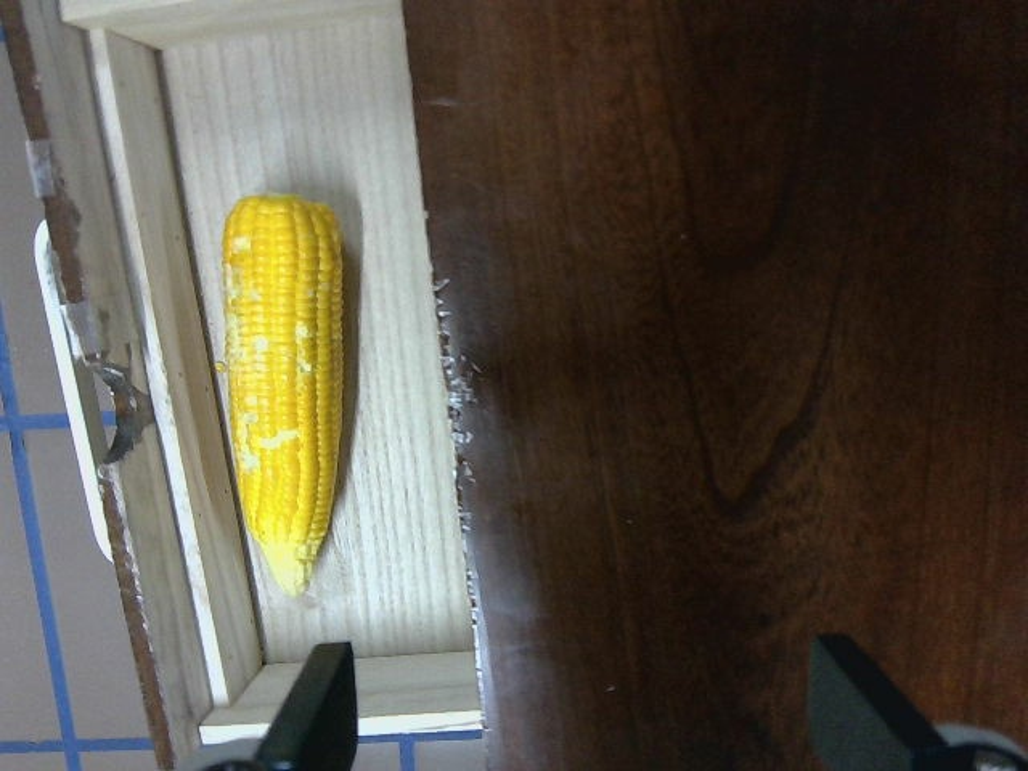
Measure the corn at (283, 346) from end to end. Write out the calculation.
True size ≈ 17.8 cm
Endpoints: (281, 196), (287, 593)
Size in pixels = √((287 − 281)² + (593 − 196)²) = 397 px
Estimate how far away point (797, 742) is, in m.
0.288
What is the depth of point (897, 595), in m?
0.277
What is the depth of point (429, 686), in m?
0.353
